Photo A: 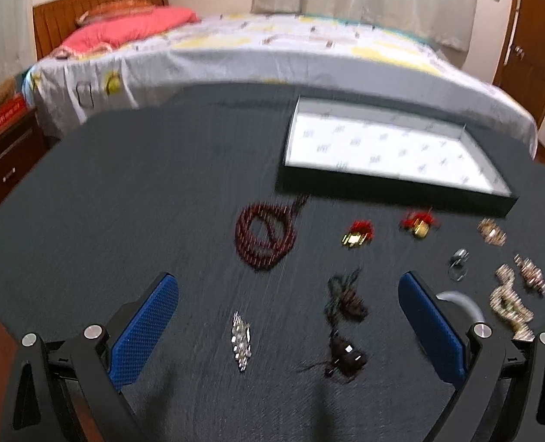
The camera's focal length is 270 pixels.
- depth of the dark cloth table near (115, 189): 29.9 centimetres.
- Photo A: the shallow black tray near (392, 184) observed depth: 27.4 centimetres.
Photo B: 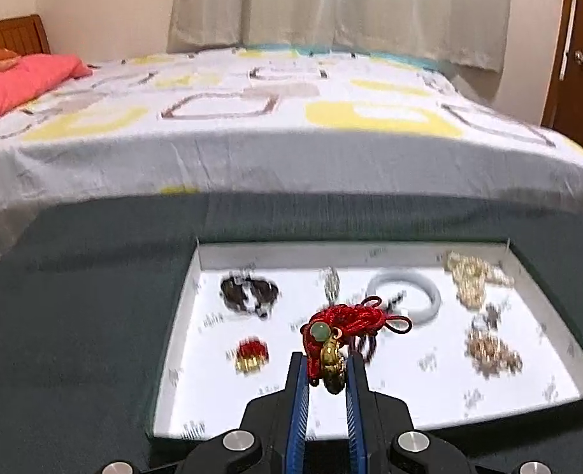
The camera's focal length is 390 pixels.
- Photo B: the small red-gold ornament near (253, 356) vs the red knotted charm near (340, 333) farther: The small red-gold ornament.
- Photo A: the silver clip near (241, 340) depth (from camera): 18.4 centimetres.
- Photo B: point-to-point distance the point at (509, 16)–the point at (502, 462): 212.9 centimetres.
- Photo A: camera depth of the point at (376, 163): 33.9 centimetres.
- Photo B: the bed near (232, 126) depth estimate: 58.9 centimetres.
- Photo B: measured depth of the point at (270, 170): 57.8 centimetres.
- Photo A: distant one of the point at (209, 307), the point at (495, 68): The point at (495, 68).
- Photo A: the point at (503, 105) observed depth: 48.9 centimetres.
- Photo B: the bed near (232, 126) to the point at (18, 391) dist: 47.0 centimetres.
